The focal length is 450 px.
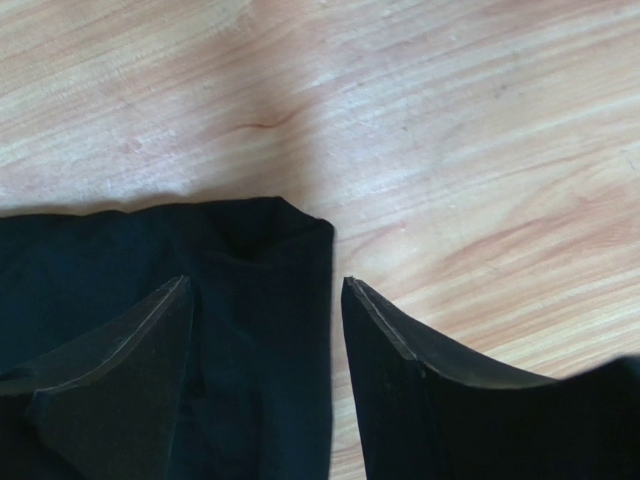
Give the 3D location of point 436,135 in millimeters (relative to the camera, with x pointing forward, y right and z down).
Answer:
(193, 47, -43)

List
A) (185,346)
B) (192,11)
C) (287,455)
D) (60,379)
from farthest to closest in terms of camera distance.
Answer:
(287,455)
(192,11)
(185,346)
(60,379)

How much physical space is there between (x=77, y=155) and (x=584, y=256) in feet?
0.755

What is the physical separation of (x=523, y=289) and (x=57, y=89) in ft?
0.733

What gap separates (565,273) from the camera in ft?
0.740

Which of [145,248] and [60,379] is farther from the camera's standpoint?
[145,248]

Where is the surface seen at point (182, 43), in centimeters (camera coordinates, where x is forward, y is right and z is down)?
(16.7, -5.3, -7.5)

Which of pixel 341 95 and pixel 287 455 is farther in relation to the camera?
pixel 287 455

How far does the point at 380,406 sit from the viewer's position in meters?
0.100

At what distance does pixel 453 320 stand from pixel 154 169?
15.7cm

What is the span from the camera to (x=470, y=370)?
7.7 centimetres

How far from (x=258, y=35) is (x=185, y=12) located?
2.8 cm

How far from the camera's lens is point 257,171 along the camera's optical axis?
0.189m

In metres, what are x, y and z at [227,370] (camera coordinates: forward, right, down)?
(0.217, -0.045, 0.063)

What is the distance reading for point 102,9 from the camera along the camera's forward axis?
0.522 feet

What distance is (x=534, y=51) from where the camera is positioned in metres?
0.185

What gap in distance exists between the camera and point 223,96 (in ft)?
0.579

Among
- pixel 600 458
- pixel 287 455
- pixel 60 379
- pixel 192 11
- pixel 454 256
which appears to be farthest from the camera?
pixel 287 455

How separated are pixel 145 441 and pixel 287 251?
115 millimetres

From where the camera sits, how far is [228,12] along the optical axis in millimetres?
165

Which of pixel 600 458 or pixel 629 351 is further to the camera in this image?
pixel 629 351

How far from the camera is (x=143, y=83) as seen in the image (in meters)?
0.171

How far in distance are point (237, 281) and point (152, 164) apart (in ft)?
0.202
